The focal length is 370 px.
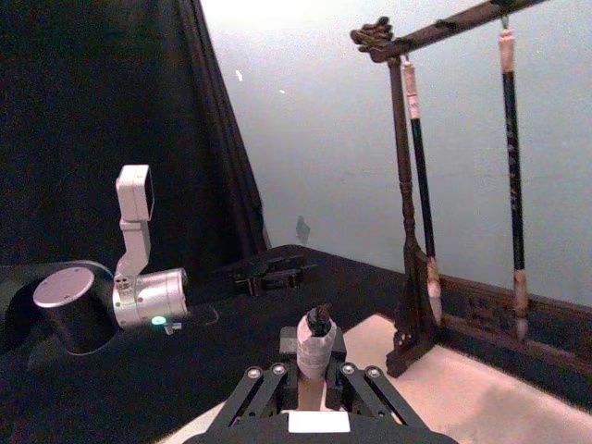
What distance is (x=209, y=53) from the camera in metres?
0.978

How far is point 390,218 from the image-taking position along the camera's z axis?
63.9 cm

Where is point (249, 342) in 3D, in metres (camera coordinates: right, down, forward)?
(-0.066, 0.179, 0.539)

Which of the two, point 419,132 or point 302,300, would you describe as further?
point 302,300

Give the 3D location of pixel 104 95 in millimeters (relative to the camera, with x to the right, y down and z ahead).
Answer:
(-441, -296, 844)

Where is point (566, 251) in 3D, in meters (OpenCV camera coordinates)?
(0.316, 0.033, 0.418)

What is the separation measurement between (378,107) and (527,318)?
0.388 m

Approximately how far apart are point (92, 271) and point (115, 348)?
0.285 m

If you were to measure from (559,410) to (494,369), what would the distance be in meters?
0.066

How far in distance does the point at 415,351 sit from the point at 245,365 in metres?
0.220

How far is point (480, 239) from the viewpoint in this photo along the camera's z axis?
50.4 cm

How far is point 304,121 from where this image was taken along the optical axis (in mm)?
758

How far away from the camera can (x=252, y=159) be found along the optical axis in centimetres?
100.6

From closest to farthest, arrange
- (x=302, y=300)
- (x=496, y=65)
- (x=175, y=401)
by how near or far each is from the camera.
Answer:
(x=496, y=65), (x=175, y=401), (x=302, y=300)

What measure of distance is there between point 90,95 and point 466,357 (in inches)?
35.32

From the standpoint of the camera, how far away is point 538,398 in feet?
1.089

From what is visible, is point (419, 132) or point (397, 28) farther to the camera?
point (397, 28)

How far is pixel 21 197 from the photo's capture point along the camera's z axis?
75.4 centimetres

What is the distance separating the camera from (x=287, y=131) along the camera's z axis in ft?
2.711

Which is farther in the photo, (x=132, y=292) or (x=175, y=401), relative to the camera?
(x=175, y=401)

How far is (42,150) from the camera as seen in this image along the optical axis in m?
0.774

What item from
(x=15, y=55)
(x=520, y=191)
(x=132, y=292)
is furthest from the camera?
(x=15, y=55)

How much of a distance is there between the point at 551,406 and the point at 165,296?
38.2cm
